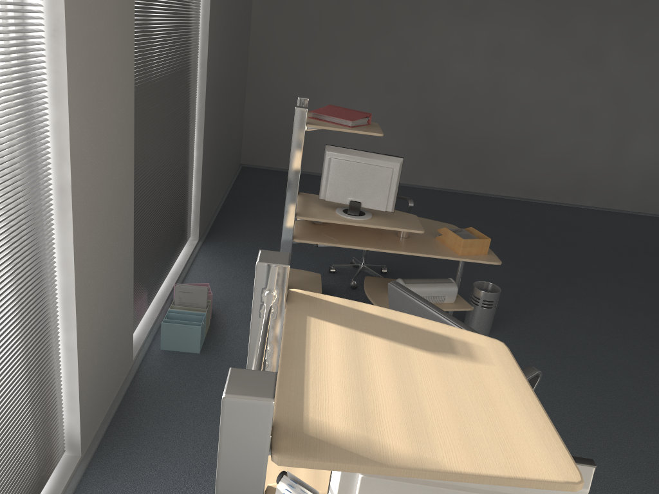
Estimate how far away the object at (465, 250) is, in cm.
396.6
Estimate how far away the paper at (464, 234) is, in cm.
395.2
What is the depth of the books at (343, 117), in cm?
365.9
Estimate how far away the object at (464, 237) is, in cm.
394.5
